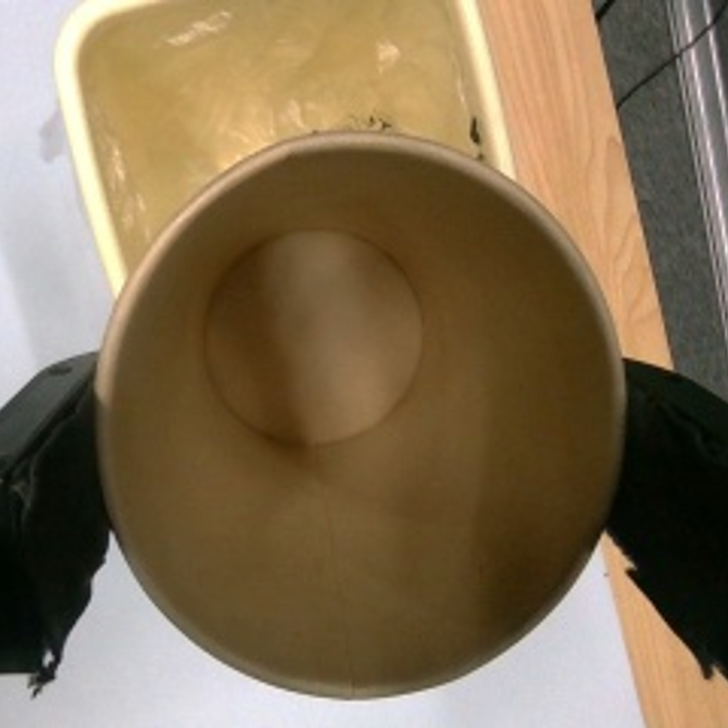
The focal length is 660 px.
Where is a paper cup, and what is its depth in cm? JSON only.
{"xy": [359, 411], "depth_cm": 17.1}
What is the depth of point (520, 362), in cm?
10.6
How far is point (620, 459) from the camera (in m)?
0.085
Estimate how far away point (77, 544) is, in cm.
7.9
